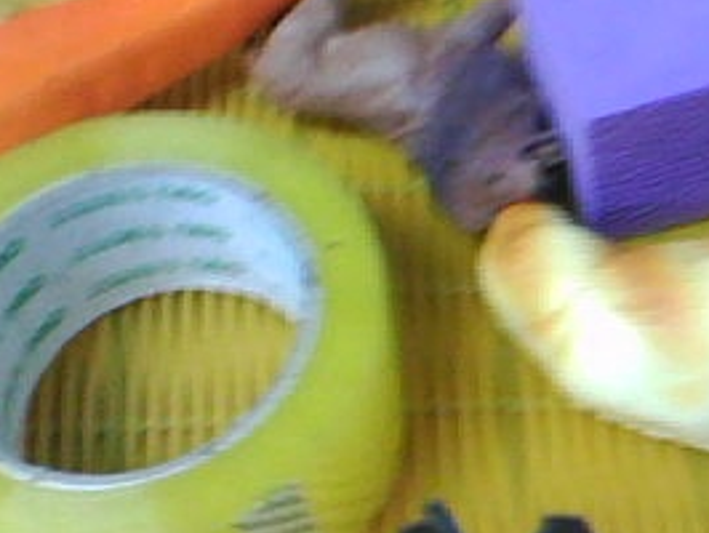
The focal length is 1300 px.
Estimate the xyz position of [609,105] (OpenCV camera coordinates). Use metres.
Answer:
(0.057, -0.036, 0.286)

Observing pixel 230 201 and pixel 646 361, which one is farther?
pixel 230 201

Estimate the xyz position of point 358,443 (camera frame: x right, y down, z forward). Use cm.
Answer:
(0.1, 3.6, 26.7)

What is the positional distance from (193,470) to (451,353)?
8.7cm

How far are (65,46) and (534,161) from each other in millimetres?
127

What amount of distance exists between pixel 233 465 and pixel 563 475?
0.08 m

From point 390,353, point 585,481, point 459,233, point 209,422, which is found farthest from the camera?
point 459,233

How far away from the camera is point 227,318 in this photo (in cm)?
33.6

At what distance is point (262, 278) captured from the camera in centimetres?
32.2

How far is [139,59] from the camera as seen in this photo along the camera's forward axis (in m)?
0.35

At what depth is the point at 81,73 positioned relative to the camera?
13.73 inches

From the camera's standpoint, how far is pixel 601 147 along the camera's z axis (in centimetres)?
29.5

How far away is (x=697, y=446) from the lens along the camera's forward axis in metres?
0.28

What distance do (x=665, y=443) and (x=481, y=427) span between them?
0.142ft

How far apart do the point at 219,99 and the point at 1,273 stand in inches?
3.89

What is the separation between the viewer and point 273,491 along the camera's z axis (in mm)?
250

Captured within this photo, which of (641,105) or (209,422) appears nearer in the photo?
(641,105)

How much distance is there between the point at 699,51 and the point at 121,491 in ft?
0.51

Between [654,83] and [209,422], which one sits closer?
[654,83]

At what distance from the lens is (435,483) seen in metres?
0.30

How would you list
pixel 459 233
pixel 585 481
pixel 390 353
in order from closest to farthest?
pixel 390 353
pixel 585 481
pixel 459 233

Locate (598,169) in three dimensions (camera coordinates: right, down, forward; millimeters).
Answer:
(57, -23, 302)

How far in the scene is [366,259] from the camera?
280 mm
